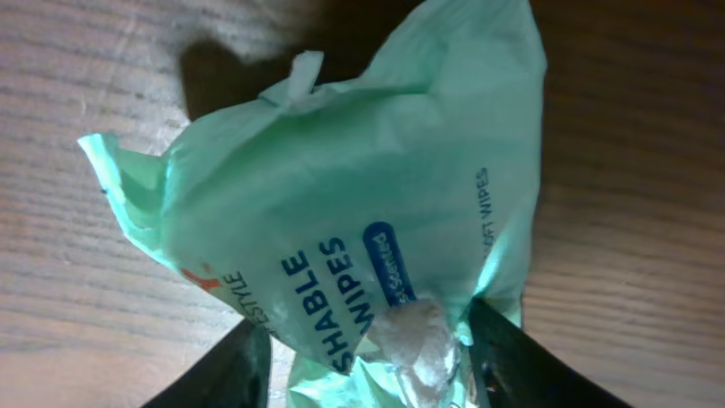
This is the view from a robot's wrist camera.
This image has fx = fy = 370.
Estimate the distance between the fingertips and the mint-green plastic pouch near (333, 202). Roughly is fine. Approximately 4 cm.
